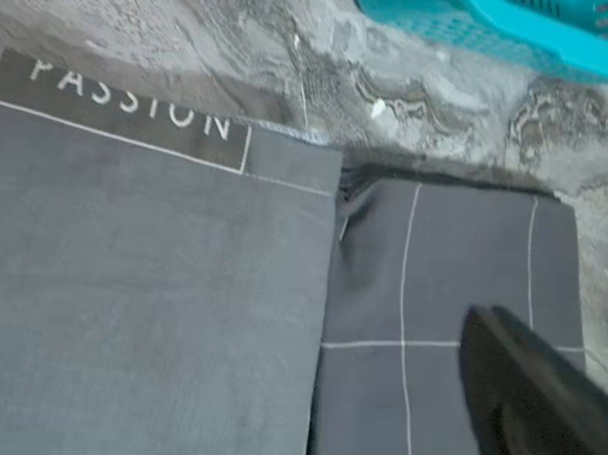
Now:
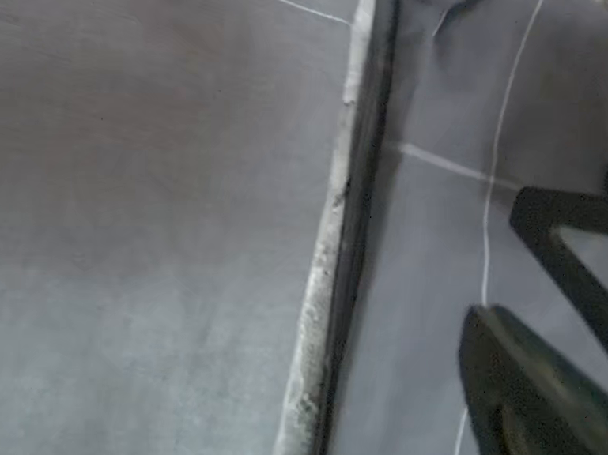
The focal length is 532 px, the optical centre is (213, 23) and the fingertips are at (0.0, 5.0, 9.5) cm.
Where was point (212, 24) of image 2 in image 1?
[245, 202]
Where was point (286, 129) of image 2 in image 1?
[295, 272]
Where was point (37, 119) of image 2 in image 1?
[136, 270]
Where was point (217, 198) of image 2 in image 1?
[252, 322]
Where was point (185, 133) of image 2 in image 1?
[230, 277]
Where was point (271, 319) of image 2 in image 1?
[289, 408]
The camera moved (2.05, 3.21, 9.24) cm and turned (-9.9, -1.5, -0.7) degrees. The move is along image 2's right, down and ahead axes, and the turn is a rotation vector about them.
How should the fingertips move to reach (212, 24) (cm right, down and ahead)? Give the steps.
Match in image 1: (245, 202)
Lens distortion: small, but non-square pixels can throw off triangulation
Estimated depth ≈ 15.1 cm
Right of the camera = (x - centre x) · depth / focal length = (212 - 213) · 15.1 / 532 = 0.0 cm
Down from the camera = (y - centre y) · depth / focal length = (24 - 23) · 15.1 / 532 = 0.0 cm
From the fingertips = (right, down, depth) - fingertips = (0.0, 0.0, 15.1) - (0.0, 5.0, 9.5) = (0.0, -5.0, 5.6) cm
Between the fingers? no
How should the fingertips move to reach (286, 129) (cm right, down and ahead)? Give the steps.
Match in image 1: (295, 272)
Lens distortion: small, but non-square pixels can throw off triangulation
Estimated depth ≈ 16.2 cm
Right of the camera ≈ 2.2 cm
Down from the camera ≈ 3.0 cm
From the fingertips = (right, down, depth) - fingertips = (2.2, 3.0, 16.2) - (0.0, 5.0, 9.5) = (2.2, -2.0, 6.7) cm
Between the fingers? no
